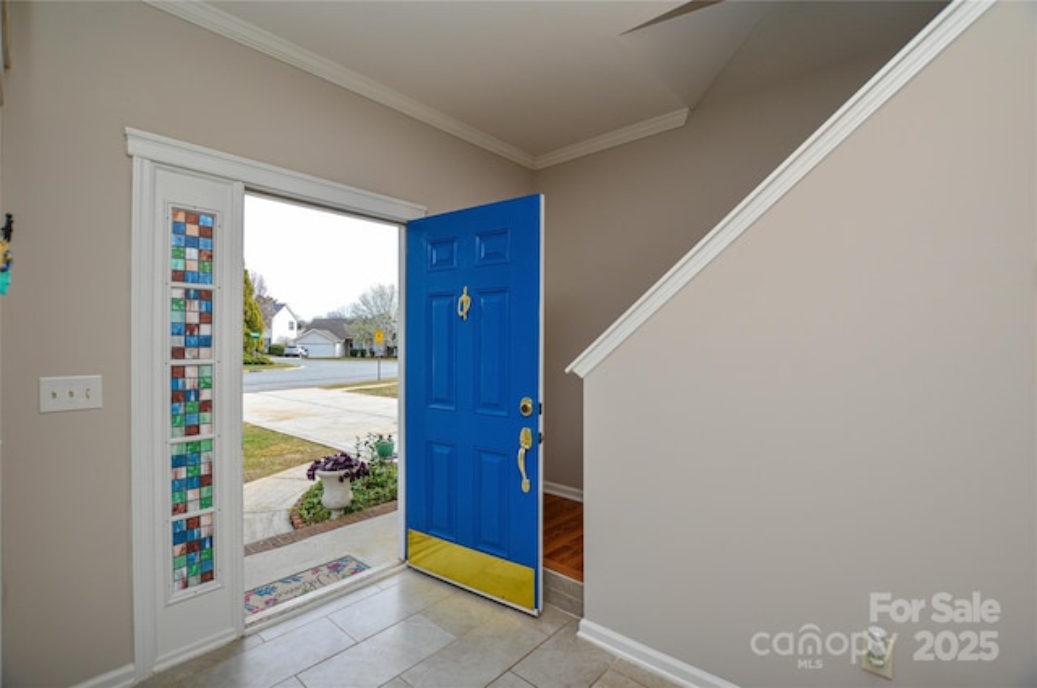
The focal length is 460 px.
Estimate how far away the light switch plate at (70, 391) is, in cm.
163.1
